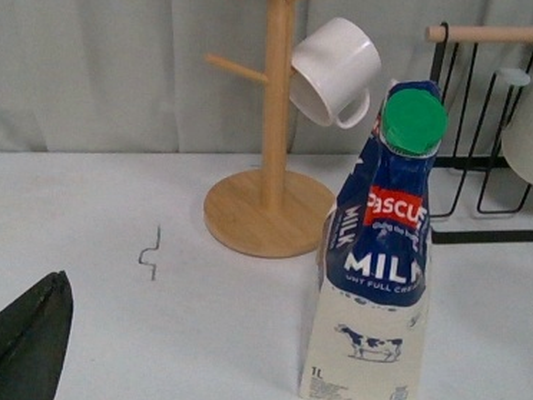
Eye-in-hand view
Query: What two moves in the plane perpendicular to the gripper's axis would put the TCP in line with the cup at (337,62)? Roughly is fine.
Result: right 0.07 m / down 0.10 m
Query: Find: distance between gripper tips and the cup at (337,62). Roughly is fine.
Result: 0.38 m
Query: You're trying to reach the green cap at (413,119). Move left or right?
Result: right
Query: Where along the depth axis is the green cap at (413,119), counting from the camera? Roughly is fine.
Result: 0.27 m
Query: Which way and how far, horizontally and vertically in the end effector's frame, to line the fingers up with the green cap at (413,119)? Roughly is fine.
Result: right 0.07 m / down 0.05 m
